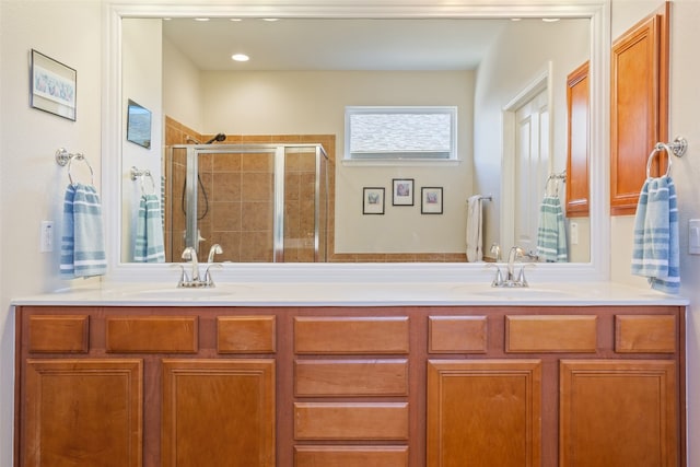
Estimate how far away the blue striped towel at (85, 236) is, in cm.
190.9
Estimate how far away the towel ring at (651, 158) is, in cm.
180.2
